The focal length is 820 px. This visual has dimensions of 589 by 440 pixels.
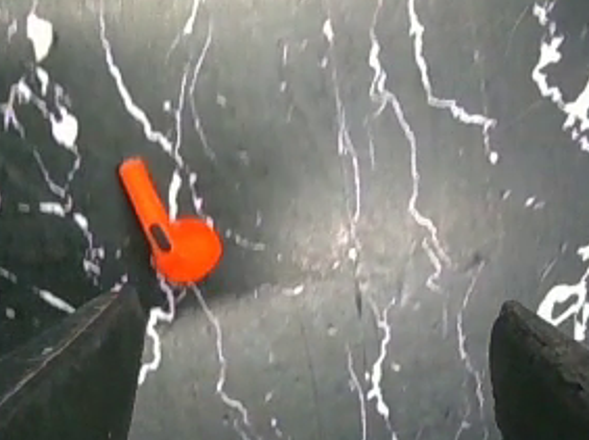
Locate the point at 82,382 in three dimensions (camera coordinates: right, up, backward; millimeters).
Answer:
(-29, -23, -115)

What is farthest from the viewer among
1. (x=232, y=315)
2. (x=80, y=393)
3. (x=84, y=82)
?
(x=232, y=315)

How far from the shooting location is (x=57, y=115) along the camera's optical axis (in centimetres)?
19.4

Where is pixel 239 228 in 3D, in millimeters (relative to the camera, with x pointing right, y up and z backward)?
(-14, -2, -211)

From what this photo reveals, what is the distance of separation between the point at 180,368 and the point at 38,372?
11.4 centimetres

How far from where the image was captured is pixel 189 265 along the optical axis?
19.9 centimetres

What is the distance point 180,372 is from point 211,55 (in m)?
0.082

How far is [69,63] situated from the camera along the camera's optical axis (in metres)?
0.192

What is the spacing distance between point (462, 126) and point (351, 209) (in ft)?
0.125

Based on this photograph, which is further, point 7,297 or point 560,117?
point 560,117

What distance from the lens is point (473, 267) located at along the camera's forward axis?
23.1cm

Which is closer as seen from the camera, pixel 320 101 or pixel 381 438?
pixel 320 101

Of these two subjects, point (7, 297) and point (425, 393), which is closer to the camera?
point (7, 297)

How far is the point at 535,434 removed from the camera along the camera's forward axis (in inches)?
4.44

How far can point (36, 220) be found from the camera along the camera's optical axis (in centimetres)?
19.7

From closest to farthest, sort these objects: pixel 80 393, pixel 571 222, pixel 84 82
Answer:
pixel 80 393, pixel 84 82, pixel 571 222

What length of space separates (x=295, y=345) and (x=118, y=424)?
0.092 m

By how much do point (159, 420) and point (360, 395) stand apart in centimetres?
5.5

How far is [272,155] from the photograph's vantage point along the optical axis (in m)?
0.209

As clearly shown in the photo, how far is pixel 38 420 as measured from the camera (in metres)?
0.098

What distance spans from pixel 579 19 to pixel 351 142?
0.074m

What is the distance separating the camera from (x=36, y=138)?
0.194 meters

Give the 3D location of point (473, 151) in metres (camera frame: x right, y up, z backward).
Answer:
(0.049, 0.019, -0.224)
